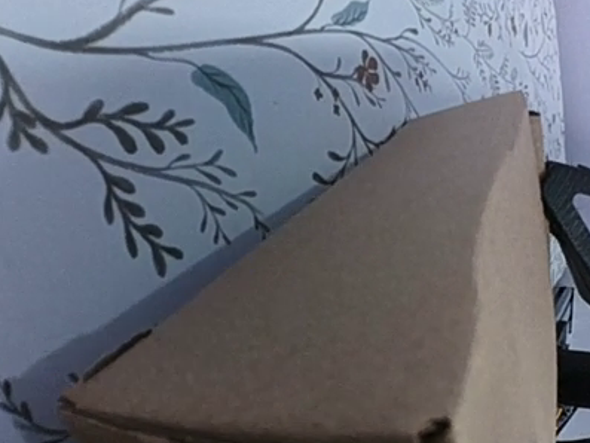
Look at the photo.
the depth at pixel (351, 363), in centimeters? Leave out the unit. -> 6.1
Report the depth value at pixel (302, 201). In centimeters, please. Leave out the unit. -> 14.6
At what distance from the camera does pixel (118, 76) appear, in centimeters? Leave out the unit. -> 9.7
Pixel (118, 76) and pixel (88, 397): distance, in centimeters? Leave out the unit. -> 6.2
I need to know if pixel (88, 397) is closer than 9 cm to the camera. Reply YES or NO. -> YES
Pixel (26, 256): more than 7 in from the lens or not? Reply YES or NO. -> NO
